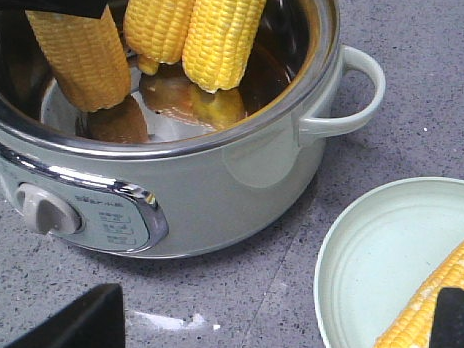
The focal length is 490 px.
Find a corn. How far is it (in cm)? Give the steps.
Position in the image: (81, 48)
Endpoints: (50, 65), (119, 41)
Size in the image = √((119 - 50)² + (65 - 41)²) = 73 px
Physical size ≈ 4.8 cm
Depth = focal length · physical size / size in the image = 490 · 4.8 / 73 = 32.2 cm
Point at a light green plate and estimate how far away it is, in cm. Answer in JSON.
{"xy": [395, 233], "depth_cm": 37.8}
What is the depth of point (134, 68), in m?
0.399
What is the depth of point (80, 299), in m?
0.105
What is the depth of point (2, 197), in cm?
38.7
